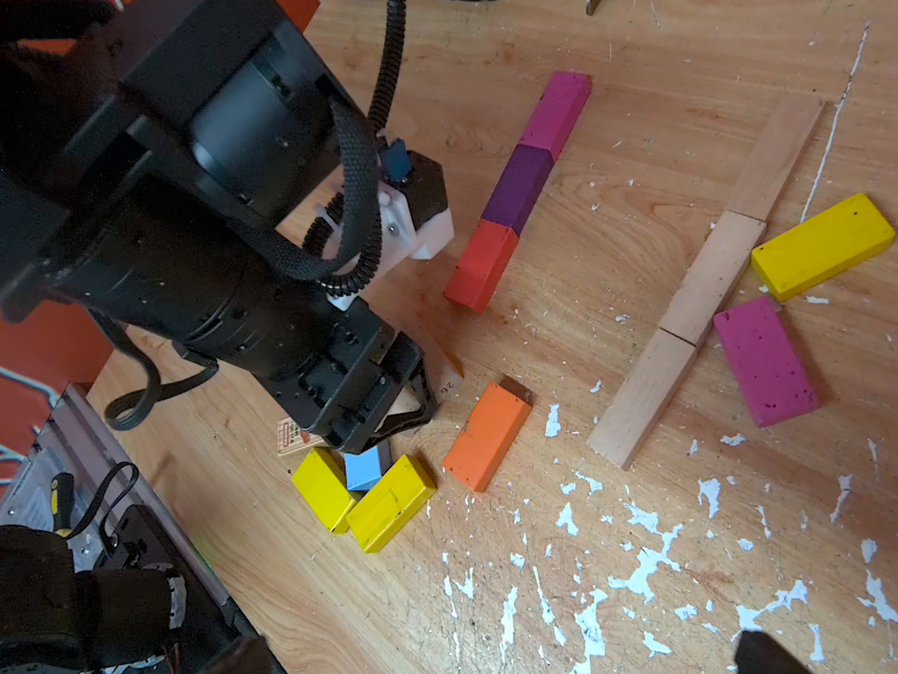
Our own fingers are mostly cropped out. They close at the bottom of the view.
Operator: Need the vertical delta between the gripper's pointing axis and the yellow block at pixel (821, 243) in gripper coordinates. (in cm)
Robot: Looks like 3.3 centimetres up.
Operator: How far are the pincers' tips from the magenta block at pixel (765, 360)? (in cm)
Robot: Looks like 21.9 centimetres.
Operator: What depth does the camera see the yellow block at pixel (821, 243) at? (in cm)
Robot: 26.1 centimetres or so.
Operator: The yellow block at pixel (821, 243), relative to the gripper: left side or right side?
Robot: From what I can see, right.
